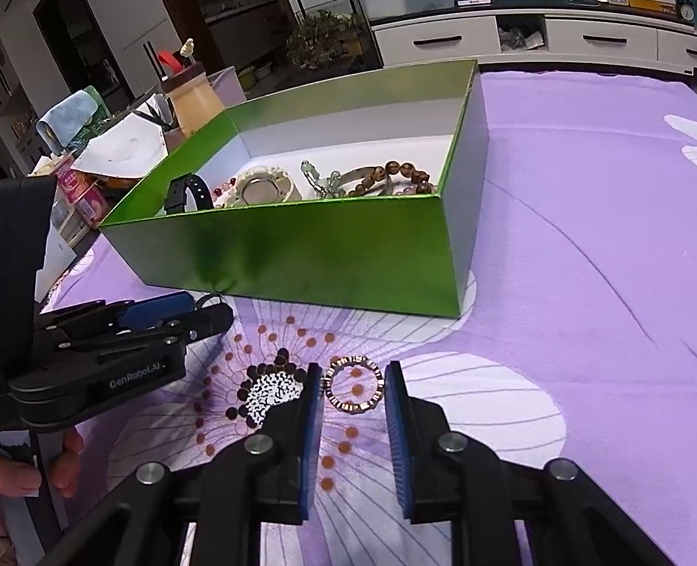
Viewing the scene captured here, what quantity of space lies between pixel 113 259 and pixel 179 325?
0.27 meters

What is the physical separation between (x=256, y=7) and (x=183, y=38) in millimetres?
1290

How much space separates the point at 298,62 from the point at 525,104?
6.126 feet

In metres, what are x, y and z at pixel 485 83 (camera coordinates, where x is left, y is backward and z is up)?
(-0.173, -0.393, 0.255)

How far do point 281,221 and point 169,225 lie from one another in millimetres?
89

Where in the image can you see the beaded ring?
(353, 383)

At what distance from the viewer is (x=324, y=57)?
173.6cm

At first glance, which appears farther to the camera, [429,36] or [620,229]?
[429,36]

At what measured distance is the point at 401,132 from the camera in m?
0.32

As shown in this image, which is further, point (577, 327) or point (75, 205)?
point (75, 205)

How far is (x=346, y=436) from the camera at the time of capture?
155mm

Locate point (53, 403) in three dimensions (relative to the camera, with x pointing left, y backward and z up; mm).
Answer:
(116, -103, -47)

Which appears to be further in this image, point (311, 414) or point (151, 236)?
point (151, 236)

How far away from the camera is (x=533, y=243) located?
0.20 meters

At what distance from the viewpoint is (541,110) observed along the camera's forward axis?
0.31 meters

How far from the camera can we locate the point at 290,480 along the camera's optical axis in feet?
0.23

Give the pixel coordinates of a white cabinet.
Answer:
[570,35]

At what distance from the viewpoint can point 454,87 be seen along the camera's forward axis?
0.27 metres

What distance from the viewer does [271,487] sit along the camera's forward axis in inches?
2.67
